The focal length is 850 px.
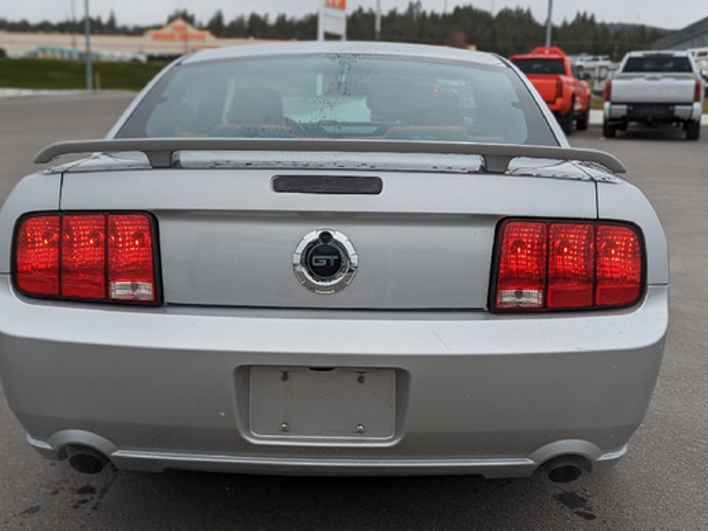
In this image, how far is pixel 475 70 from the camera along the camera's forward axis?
136 inches

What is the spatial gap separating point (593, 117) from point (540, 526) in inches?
936

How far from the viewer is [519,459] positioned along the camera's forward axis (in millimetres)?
2240

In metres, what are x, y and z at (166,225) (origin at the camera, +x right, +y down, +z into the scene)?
(-0.48, -0.10, 2.17)

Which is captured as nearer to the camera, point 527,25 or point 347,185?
point 347,185

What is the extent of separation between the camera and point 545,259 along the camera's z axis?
2199mm

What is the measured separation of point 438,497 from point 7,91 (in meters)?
53.4

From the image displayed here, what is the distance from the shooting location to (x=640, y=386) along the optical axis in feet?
7.25

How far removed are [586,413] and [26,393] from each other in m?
1.47

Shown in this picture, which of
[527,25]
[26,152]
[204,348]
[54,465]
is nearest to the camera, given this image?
[204,348]

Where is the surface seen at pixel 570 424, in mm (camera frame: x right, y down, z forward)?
(560, 413, 2198)

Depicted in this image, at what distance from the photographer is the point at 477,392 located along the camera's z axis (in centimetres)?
211

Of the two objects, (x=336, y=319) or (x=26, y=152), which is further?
(x=26, y=152)

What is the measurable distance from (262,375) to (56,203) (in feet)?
2.36

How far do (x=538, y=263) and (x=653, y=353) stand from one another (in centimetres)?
38

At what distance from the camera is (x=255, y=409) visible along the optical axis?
2.14 m

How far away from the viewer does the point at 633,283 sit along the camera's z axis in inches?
89.0

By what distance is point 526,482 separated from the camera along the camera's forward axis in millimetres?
3043

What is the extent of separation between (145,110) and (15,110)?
26622 mm

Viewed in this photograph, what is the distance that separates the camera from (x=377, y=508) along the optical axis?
2.79 meters

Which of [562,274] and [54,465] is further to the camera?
[54,465]

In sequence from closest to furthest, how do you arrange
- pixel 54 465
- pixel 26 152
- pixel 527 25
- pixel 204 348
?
pixel 204 348
pixel 54 465
pixel 26 152
pixel 527 25

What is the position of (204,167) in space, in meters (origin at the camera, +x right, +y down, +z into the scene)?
(-0.39, -0.25, 2.20)
